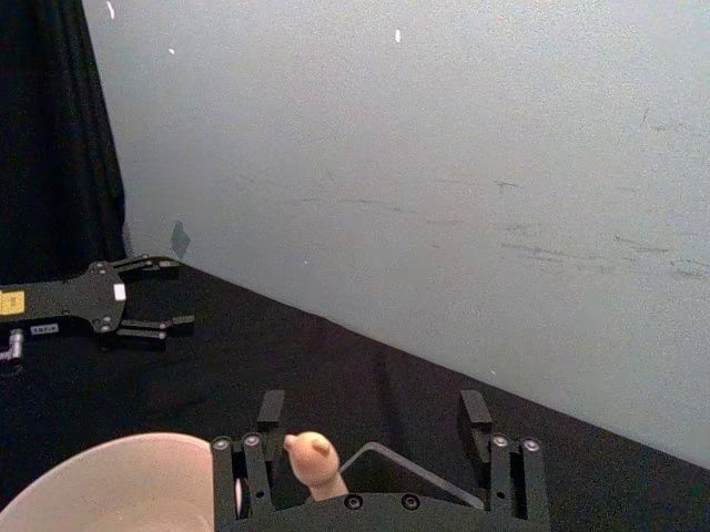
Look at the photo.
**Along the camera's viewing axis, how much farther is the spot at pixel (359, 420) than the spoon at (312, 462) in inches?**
Roughly 10.0 inches

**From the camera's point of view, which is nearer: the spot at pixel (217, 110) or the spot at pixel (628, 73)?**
The spot at pixel (628, 73)

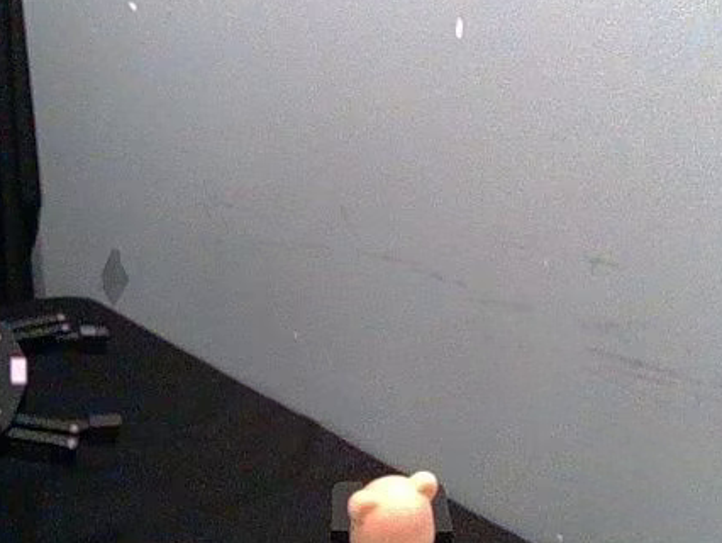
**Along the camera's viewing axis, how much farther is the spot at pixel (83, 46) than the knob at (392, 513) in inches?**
Roughly 27.0 inches

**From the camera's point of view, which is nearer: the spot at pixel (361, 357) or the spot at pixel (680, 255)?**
The spot at pixel (680, 255)

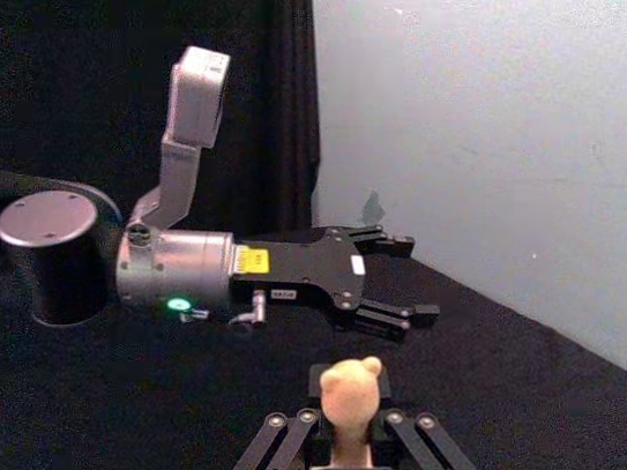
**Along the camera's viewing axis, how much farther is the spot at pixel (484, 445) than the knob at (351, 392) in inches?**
Roughly 8.6 inches

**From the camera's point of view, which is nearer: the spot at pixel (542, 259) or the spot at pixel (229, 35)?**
The spot at pixel (542, 259)

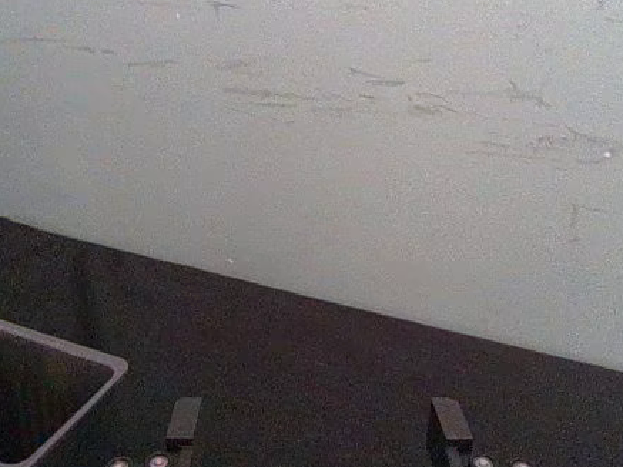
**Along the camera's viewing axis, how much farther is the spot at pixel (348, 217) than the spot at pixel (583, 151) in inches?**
Roughly 2.7 inches

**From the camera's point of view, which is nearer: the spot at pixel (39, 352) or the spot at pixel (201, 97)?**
The spot at pixel (39, 352)

